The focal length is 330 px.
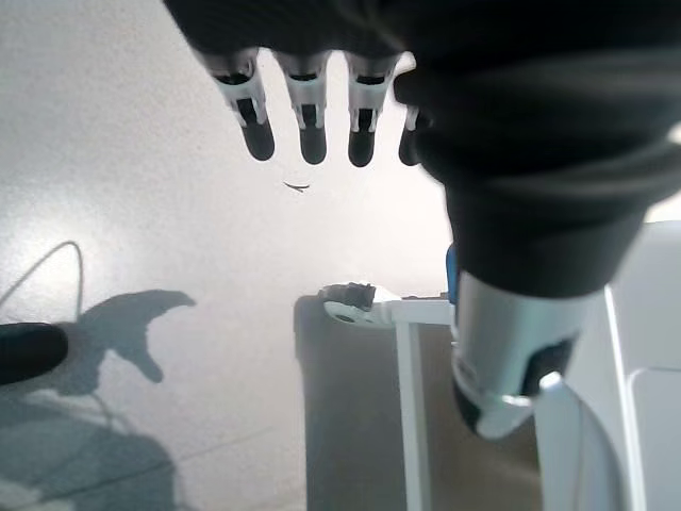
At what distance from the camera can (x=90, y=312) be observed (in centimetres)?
45.8

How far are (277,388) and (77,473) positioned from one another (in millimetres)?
281

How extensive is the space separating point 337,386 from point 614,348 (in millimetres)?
496

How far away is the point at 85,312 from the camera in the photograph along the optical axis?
0.455m

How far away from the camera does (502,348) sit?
85 mm

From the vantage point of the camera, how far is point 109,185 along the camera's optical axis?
482 mm

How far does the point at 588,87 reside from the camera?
0.159 feet

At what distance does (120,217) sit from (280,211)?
251 millimetres

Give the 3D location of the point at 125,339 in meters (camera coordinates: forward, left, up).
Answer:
(0.476, 0.313, -0.091)

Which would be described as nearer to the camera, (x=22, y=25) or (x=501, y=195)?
(x=501, y=195)

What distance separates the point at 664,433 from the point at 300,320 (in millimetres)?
507

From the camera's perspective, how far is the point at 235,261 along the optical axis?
57.3 centimetres

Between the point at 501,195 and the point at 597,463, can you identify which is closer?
the point at 501,195

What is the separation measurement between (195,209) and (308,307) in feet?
0.848

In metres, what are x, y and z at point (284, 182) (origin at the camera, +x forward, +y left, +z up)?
(0.645, 0.119, 0.177)

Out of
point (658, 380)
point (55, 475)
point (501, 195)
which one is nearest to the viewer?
point (501, 195)

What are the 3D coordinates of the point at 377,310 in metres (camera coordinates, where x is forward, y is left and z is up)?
(0.550, -0.050, -0.059)

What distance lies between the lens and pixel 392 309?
53.8 centimetres

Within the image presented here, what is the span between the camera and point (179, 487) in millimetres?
496

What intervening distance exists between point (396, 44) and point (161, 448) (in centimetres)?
58.7

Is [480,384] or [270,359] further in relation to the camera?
[270,359]

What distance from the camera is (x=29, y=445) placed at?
411mm

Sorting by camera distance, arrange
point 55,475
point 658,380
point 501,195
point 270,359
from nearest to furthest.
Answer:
point 501,195
point 658,380
point 55,475
point 270,359
